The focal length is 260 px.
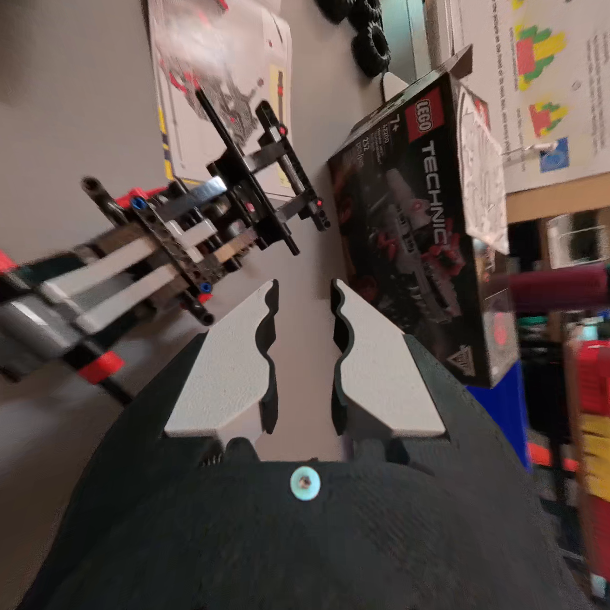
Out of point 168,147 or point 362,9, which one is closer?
point 168,147

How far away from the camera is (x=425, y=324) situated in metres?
0.252

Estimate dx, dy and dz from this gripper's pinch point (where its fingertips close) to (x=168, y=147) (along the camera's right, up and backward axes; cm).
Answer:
(-10.8, 11.1, -5.1)

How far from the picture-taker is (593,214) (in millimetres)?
1147

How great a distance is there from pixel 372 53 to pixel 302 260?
1.028 ft

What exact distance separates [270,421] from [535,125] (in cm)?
39.8

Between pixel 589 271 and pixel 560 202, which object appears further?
pixel 589 271

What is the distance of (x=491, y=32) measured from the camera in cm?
28.4

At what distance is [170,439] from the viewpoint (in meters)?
0.061

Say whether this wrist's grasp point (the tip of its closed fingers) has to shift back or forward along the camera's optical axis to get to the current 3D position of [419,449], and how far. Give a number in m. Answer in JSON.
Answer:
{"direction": "back", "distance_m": 0.094}

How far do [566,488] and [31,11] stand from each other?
2345mm

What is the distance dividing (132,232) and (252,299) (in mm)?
71

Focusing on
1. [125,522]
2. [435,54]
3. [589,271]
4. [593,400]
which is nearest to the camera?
[125,522]

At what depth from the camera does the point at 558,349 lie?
1.373m

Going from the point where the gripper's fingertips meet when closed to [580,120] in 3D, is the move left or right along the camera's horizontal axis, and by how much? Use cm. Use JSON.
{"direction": "right", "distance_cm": 28.1}

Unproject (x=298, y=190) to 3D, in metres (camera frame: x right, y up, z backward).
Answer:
(-0.004, 0.075, -0.169)

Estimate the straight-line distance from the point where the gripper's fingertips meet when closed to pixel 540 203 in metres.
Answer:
0.302

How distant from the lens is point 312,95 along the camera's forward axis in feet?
0.996

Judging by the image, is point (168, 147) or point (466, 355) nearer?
point (168, 147)

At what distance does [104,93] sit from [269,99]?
14.5 centimetres

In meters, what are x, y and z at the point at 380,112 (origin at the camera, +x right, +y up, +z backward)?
(0.085, 0.217, -0.288)

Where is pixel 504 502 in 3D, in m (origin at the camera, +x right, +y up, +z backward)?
(0.039, -0.039, -0.050)

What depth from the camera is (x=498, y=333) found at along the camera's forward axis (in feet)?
0.778

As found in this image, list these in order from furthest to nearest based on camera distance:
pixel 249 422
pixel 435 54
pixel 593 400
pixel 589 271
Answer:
1. pixel 593 400
2. pixel 589 271
3. pixel 435 54
4. pixel 249 422

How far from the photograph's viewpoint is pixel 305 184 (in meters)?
0.169

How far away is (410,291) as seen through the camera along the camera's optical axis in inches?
10.19

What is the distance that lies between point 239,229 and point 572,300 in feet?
1.411
